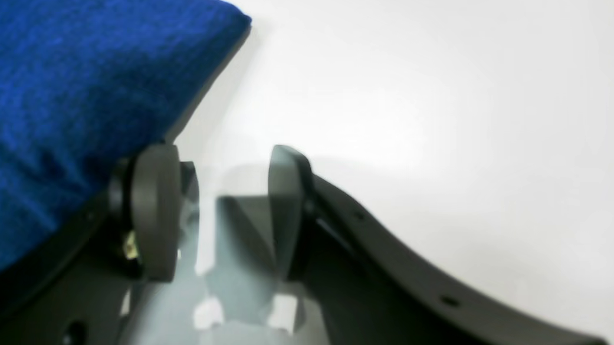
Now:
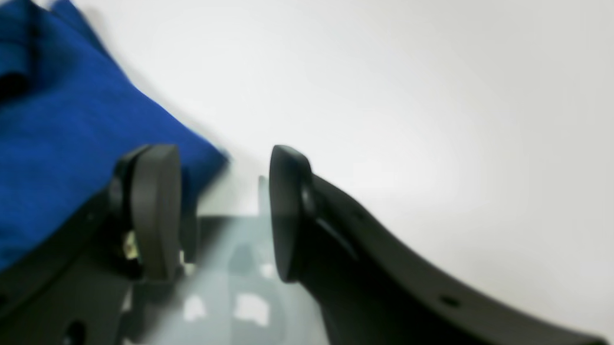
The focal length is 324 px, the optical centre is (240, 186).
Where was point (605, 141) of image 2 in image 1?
out of view
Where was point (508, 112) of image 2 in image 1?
out of view
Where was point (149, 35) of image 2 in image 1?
out of view
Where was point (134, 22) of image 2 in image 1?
out of view
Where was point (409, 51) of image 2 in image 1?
out of view
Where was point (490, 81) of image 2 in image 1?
out of view
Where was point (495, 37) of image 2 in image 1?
out of view
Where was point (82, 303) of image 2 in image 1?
on the gripper
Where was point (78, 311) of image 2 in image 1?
on the gripper
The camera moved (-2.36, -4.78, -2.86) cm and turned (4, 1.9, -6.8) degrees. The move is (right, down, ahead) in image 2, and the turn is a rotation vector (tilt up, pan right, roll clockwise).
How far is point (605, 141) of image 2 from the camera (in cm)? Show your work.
Match in image 1: out of view, so can't triangulate
Estimated depth ~ 12.5 cm
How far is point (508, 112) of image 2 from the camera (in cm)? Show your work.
Match in image 1: out of view, so can't triangulate
Estimated depth ~ 13.3 cm
